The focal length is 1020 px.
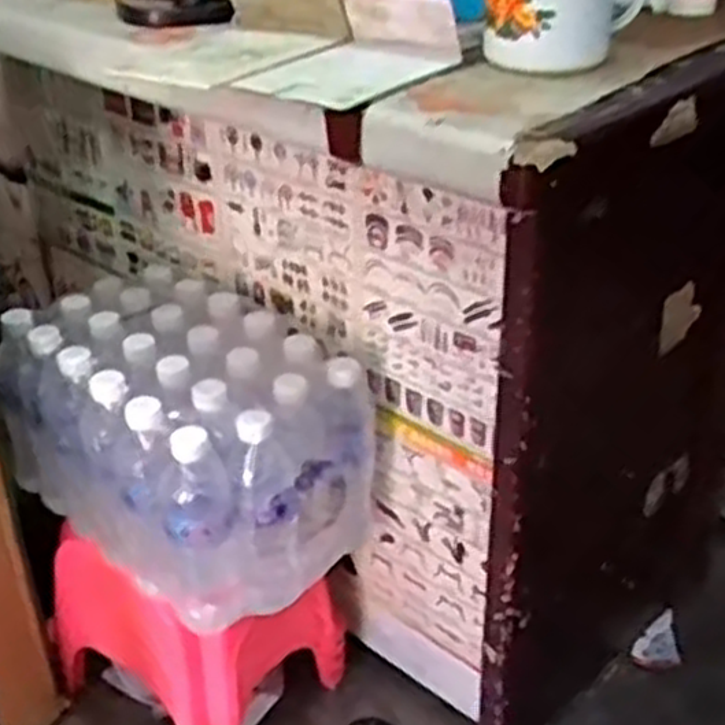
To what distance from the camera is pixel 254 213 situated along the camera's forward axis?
3.497 ft

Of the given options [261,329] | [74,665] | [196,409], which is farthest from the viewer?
[74,665]

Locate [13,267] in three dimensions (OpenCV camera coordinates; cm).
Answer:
(-52.2, -14.1, 152.7)

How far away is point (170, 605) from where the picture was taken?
39.04 inches

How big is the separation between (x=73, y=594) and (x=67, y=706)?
13.7 cm

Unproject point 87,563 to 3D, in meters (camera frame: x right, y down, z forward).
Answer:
(-0.290, 0.212, 1.081)

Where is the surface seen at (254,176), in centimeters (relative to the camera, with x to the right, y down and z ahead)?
(-11.0, -19.0, 104.0)

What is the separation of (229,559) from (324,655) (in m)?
0.310

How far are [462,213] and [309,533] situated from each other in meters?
0.381

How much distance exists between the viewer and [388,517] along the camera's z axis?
44.47 inches

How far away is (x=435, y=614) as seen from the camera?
3.728 feet

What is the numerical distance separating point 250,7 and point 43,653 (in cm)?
71.8

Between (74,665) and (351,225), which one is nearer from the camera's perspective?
(351,225)

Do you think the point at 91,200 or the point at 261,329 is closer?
the point at 261,329

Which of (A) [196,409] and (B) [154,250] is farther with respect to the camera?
(B) [154,250]

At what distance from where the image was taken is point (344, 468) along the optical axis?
0.998 metres

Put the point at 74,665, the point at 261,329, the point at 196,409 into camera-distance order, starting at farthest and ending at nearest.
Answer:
the point at 74,665 > the point at 261,329 > the point at 196,409

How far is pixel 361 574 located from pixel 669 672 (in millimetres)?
406

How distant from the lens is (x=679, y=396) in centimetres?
118.6

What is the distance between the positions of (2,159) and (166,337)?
1.780ft

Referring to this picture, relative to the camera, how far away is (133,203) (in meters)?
1.226

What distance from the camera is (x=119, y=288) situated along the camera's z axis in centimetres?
111.5

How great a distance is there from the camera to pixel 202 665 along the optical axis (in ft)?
3.386
